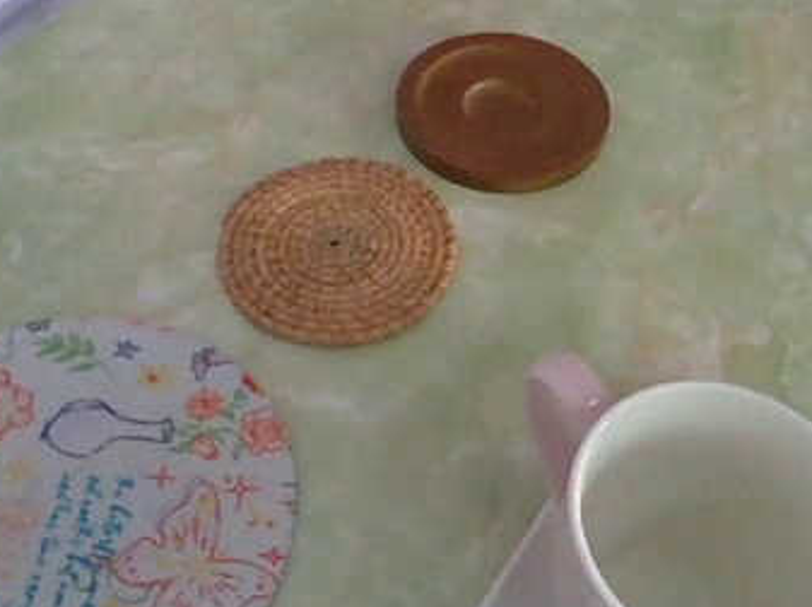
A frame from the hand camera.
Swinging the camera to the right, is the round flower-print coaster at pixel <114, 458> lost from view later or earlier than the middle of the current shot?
earlier

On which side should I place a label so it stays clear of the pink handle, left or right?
left

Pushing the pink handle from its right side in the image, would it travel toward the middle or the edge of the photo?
the middle

